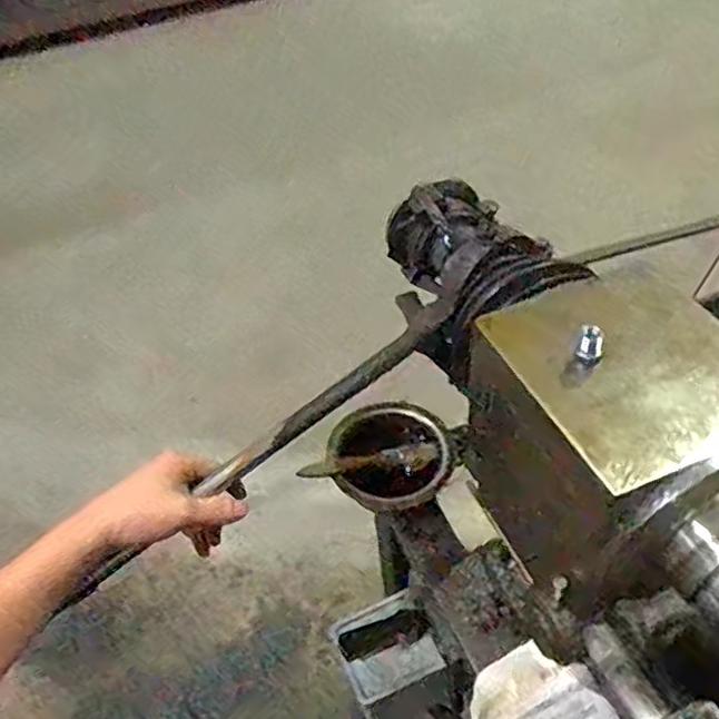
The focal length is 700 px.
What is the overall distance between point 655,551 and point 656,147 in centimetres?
140.5

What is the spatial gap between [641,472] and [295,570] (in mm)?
1191

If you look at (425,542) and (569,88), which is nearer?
(425,542)

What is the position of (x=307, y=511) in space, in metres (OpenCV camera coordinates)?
(-0.112, 0.329, 1.515)

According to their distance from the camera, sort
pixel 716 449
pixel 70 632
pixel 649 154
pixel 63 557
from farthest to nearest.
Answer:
pixel 649 154 > pixel 70 632 > pixel 63 557 > pixel 716 449

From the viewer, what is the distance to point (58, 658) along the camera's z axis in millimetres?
1396

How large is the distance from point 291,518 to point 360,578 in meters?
0.196

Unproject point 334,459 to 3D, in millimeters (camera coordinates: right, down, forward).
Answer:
(-27, 107, 749)

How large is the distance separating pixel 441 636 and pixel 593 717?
17.0 centimetres

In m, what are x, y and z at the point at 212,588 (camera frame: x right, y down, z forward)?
(-0.315, 0.489, 1.497)

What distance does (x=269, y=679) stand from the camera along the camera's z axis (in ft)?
4.428

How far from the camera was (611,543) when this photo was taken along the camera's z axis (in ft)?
1.450

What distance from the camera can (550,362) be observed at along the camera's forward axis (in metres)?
0.479

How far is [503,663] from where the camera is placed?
2.079 ft

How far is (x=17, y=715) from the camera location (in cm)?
126.8

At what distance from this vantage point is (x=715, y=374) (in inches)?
18.56

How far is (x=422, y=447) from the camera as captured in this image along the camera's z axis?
75.9 cm

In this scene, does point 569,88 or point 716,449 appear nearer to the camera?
point 716,449

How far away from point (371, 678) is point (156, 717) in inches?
31.82

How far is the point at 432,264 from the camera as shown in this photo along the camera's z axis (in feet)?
2.371

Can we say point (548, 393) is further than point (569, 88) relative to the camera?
No

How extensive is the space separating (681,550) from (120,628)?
1296 mm

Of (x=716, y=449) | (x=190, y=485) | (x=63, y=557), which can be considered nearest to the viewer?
(x=716, y=449)
